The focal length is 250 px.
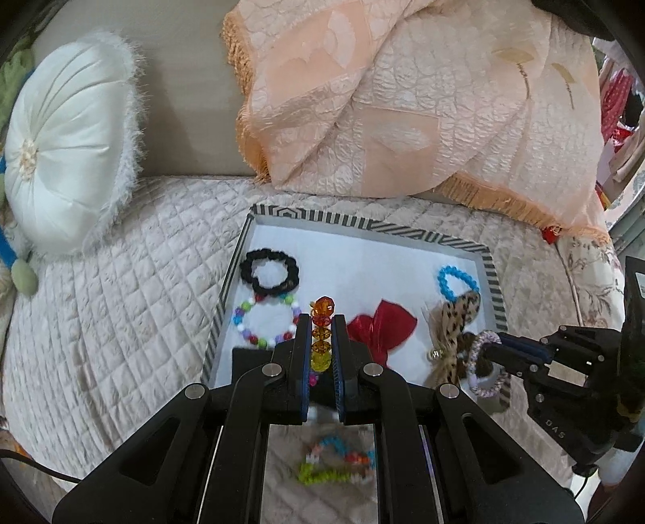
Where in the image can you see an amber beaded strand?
(321,323)

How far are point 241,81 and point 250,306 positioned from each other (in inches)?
11.53

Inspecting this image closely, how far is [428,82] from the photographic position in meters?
0.233

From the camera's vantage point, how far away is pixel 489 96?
0.709 ft

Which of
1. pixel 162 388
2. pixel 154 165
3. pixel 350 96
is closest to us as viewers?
pixel 162 388

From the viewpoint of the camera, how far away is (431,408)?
6.0 centimetres

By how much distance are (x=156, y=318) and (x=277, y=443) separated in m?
0.196

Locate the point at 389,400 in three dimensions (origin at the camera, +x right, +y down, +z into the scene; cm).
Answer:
(2.0, 3.8, 6.1)

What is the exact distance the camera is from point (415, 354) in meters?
0.251

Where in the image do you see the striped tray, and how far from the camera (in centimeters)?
[495, 278], 27.4 centimeters

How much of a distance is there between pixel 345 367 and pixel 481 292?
0.309 meters

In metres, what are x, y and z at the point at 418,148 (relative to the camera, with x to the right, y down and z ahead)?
(0.133, -0.155, 0.290)

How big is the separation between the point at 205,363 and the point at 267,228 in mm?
185

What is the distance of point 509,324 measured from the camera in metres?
0.278

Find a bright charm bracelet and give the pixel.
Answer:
[335,460]

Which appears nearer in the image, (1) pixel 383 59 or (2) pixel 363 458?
(2) pixel 363 458

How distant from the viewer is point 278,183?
1.174 feet

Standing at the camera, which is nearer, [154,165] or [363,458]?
[363,458]

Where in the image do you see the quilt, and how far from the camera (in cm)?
[121, 282], 26.0 cm

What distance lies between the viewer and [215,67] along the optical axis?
0.246 m

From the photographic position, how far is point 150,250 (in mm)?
291
